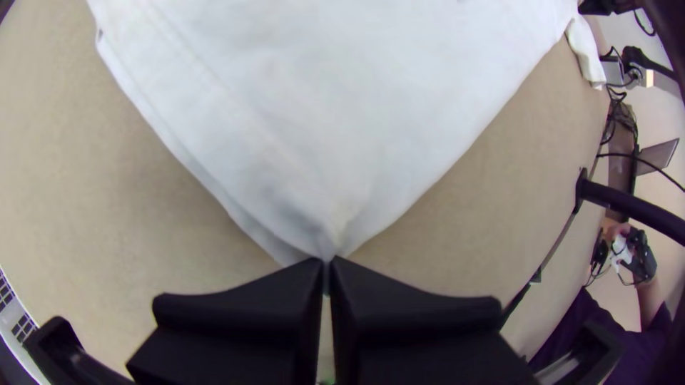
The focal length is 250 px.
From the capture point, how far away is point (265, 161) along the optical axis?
10.3 centimetres

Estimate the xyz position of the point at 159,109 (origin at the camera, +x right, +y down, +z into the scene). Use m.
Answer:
(-0.076, -0.040, 0.089)

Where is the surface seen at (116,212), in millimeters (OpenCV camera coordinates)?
(-109, 8, 94)

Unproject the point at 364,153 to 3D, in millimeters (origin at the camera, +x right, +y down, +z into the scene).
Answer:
(19, -20, 113)

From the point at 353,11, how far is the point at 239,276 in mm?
148

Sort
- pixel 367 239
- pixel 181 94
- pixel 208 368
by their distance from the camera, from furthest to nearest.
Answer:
pixel 367 239, pixel 181 94, pixel 208 368

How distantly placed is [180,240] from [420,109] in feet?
0.458

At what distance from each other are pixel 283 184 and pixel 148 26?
110 mm

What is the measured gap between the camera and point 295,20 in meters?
0.092

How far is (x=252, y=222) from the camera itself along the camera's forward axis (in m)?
0.108

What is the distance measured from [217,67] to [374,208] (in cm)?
10.1

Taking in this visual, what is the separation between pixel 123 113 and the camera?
8.4 centimetres

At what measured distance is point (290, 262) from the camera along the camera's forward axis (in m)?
0.114

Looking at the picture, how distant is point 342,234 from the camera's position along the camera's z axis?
0.390ft

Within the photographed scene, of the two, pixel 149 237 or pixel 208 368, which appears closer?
pixel 208 368

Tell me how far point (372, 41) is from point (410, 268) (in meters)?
0.130

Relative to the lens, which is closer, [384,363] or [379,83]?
[384,363]

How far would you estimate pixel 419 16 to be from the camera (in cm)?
10.3

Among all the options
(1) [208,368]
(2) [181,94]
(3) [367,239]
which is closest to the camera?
(1) [208,368]

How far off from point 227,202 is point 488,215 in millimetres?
167

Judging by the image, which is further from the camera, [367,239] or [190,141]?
[367,239]

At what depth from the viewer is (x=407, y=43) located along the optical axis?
4.19 inches

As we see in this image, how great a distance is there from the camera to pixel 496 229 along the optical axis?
0.155 meters
